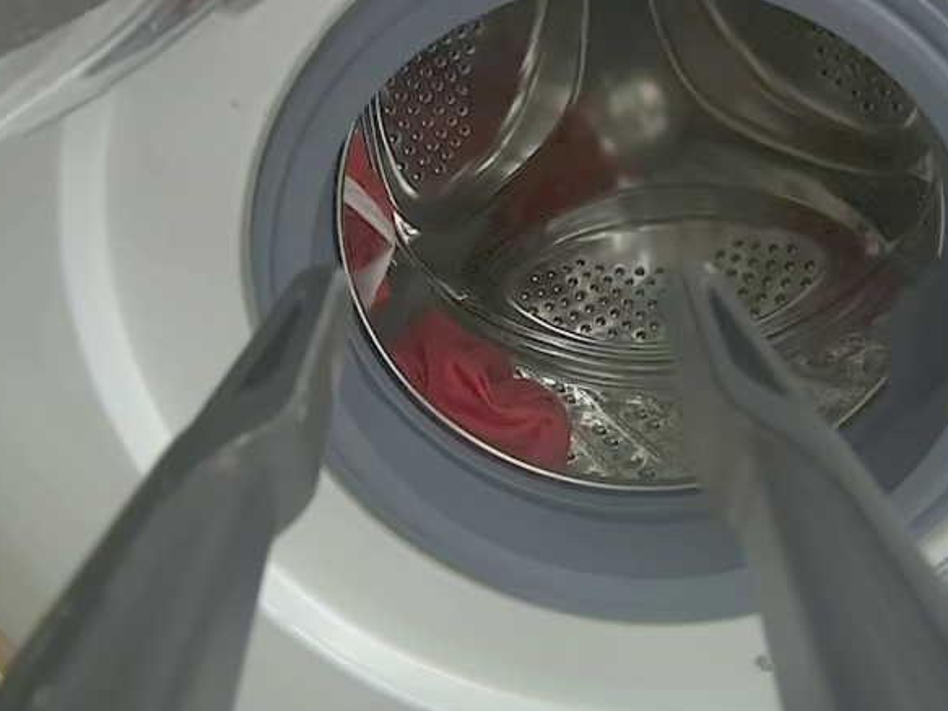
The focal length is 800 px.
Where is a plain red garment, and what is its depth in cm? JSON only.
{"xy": [495, 404], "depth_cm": 54.6}
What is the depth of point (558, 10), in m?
0.683
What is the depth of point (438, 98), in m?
0.764
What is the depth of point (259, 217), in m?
0.359
